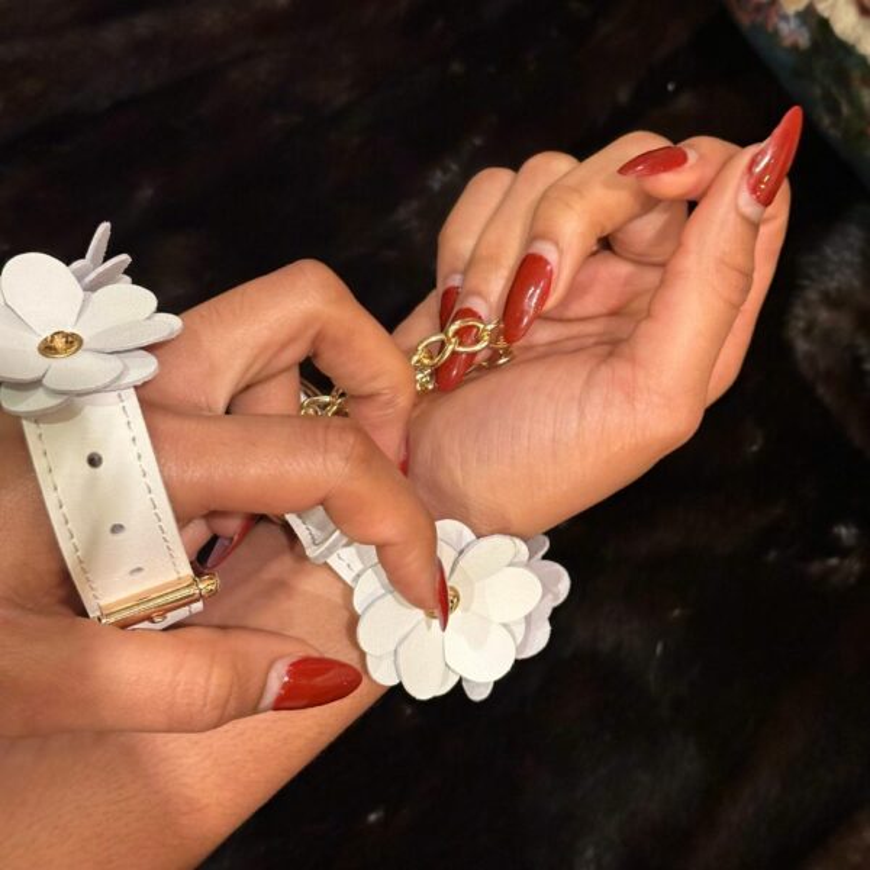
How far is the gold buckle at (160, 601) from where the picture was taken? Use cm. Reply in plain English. By my estimate, the gold buckle at (160, 601) is 37.4cm from the camera.
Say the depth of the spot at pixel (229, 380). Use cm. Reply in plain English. The distance from the camera to the spot at pixel (229, 380) is 41.7cm.
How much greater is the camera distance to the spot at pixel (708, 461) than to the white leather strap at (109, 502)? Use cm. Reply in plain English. Along the optical axis, the spot at pixel (708, 461) is offset behind the white leather strap at (109, 502) by 16.3cm.
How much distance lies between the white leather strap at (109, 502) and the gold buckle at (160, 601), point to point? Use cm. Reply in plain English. The vector from the white leather strap at (109, 502) to the gold buckle at (160, 601) has a length of 3.1cm.
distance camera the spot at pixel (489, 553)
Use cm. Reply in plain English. The distance from the camera to the spot at pixel (489, 553) is 45.9cm.
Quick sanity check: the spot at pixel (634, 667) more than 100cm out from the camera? no
